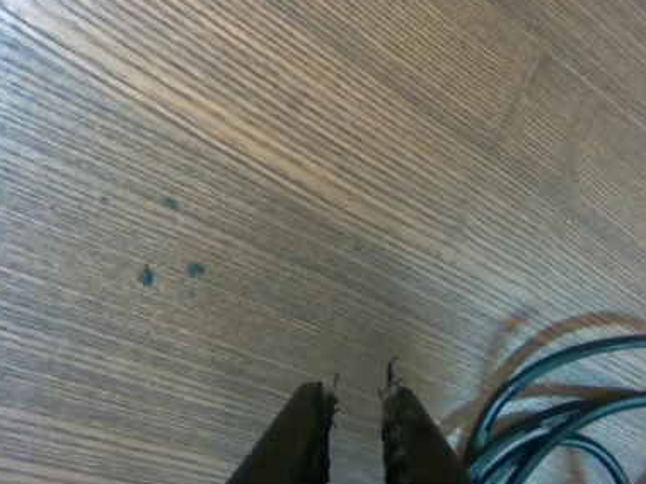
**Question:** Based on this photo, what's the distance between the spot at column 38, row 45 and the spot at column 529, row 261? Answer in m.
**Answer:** Approx. 0.184 m.

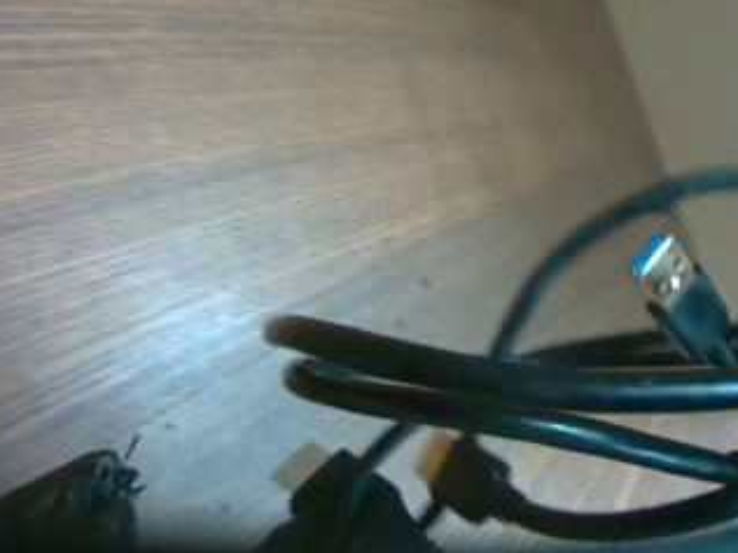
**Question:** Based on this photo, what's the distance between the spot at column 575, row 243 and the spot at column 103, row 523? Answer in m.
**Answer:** Approx. 0.522 m.

